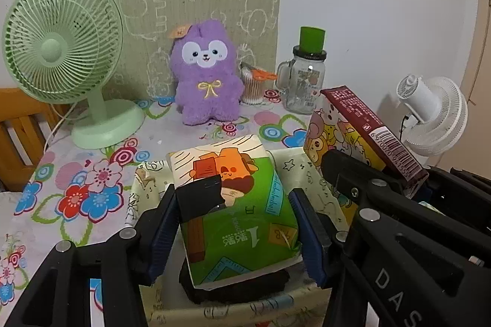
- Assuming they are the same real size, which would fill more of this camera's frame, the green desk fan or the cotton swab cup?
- The green desk fan
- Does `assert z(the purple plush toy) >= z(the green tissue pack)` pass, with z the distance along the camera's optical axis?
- Yes
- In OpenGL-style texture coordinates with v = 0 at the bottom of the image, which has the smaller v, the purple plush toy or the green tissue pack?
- The green tissue pack
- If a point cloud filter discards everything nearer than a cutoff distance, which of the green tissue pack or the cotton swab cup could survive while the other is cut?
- The cotton swab cup
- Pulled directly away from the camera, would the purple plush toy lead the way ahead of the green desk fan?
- Yes
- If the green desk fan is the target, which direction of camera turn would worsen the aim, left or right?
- Right
